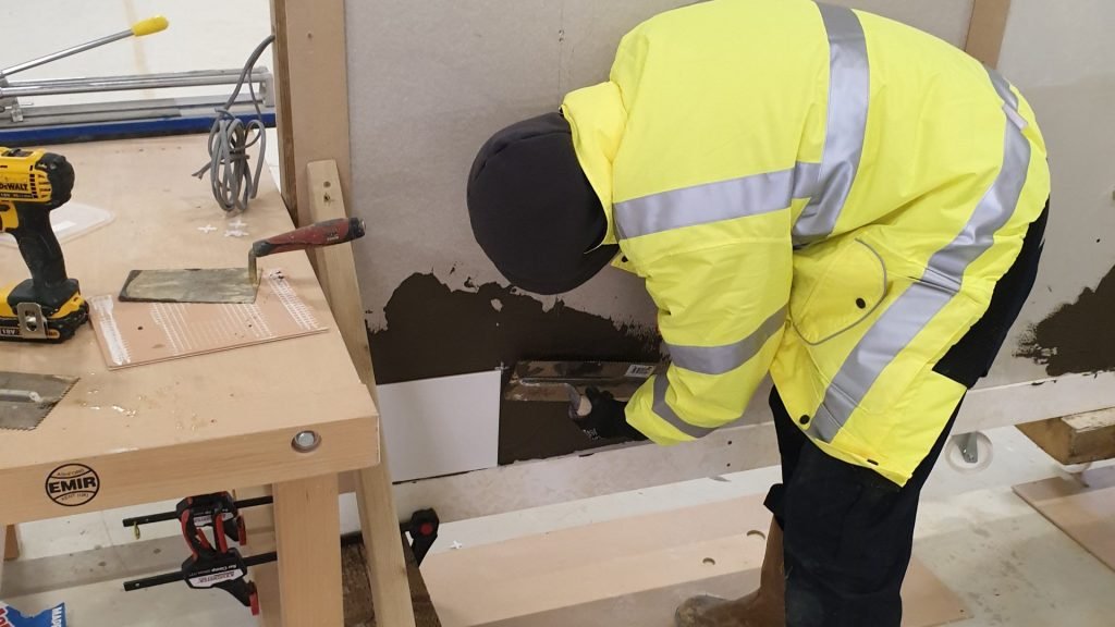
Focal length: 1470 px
> the coiled gray electrical cable, width
In m, please.
0.07
> Teleop here, how wide is the black beanie hat so I can set the jaws, in m?
0.20
> If I'm looking through this camera, how far away is the coiled gray electrical cable, in m?
1.83
> please estimate depth for the notched trowel at pixel x=234, y=275
In m, please.
1.67
> I need the length of the coiled gray electrical cable. In m, please.
0.22
> Along whichever side is longest, how long is the notched trowel at pixel x=234, y=275, in m?
0.28
